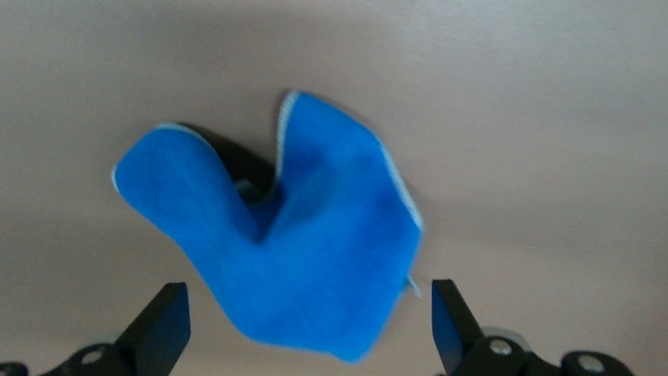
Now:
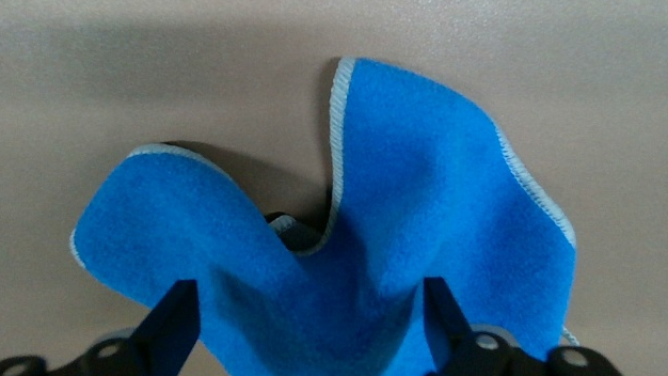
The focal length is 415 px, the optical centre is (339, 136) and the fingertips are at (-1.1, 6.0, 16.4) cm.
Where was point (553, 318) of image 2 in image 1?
[398, 269]
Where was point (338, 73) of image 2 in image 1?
[286, 100]
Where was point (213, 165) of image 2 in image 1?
[206, 141]
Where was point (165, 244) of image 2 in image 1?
[170, 183]
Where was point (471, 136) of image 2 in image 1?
[362, 150]
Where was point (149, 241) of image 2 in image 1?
[160, 181]
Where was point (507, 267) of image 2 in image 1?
[375, 233]
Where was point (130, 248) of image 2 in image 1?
[148, 183]
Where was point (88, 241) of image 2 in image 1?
[123, 175]
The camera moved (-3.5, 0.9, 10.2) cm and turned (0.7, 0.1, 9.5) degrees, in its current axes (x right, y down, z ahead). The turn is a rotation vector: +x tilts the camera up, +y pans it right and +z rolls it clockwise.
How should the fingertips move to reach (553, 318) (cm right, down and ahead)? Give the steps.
Same point in image 1: (398, 269)
Lens distortion: small
With the camera's turn undone = (398, 269) rotated by (-0.7, -0.1, -9.5) degrees = (419, 263)
Shift in x = 419 - 553 = -134 px
Pixels from centre = 419 - 339 = 80 px
Depth = (focal length * move right - pixels from centre * move ahead) / shift = (415 * (-3.5) - 80 * 10.2) / (-134) = (-1452.5 - 816) / (-134) = -2268.5 / (-134) = 16.9 cm
Right of the camera = (x - centre x) * depth / focal length = (553 - 339) * 16.9 / 415 = 8.7 cm
Down from the camera = (y - centre y) * depth / focal length = (318 - 136) * 16.9 / 415 = 7.4 cm
From the fingertips = (right, down, depth) - fingertips = (8.7, 7.4, 16.9) - (-1.1, 6.0, 16.4) = (9.8, 1.4, 0.5) cm
Between the fingers? no
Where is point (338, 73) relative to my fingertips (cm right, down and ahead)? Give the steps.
Same point in image 1: (286, 100)
Lens distortion: small
With the camera's turn undone = (286, 100) rotated by (-0.7, -0.1, -9.5) degrees = (281, 114)
Shift in x = 281 - 338 = -57 px
Pixels from centre = 281 - 339 = -58 px
Depth = (focal length * move right - pixels from centre * move ahead) / shift = (415 * (-3.5) - (-58) * 10.2) / (-57) = (-1452.5 - (-591.6)) / (-57) = -860.9 / (-57) = 15.1 cm
Right of the camera = (x - centre x) * depth / focal length = (338 - 339) * 15.1 / 415 = 0.0 cm
Down from the camera = (y - centre y) * depth / focal length = (73 - 136) * 15.1 / 415 = -2.3 cm
From the fingertips = (right, down, depth) - fingertips = (0.0, -2.3, 15.1) - (-1.1, 6.0, 16.4) = (1.1, -8.3, -1.3) cm
Between the fingers? no
